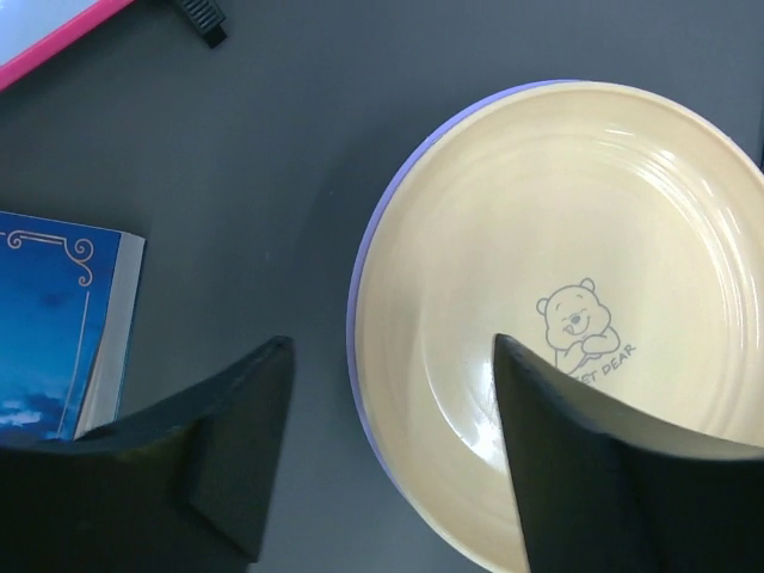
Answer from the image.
Operator: Which way is the lavender plate @ (359, 287) from the fingertips, left or right, and how far, in cm?
Robot: Left: 1.2 centimetres
Operator: What's the remaining forward stroke to the lavender plate @ (359, 287)?
Options: 6.6 centimetres | 3.1 centimetres
Robot: 3.1 centimetres
